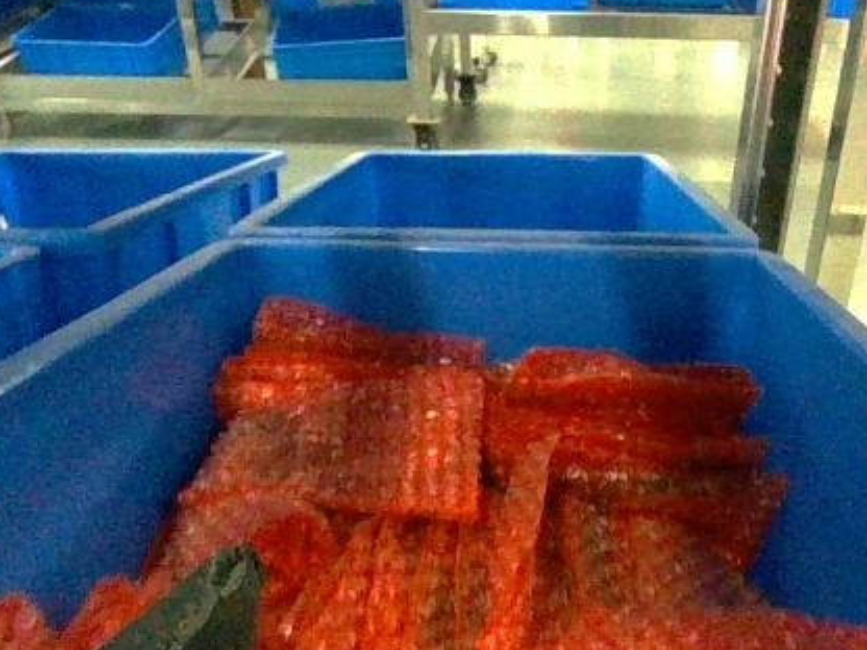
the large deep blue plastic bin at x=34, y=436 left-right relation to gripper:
Left
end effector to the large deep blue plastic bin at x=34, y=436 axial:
7 in
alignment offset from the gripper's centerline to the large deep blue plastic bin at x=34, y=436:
8 in to the left / 4 in down
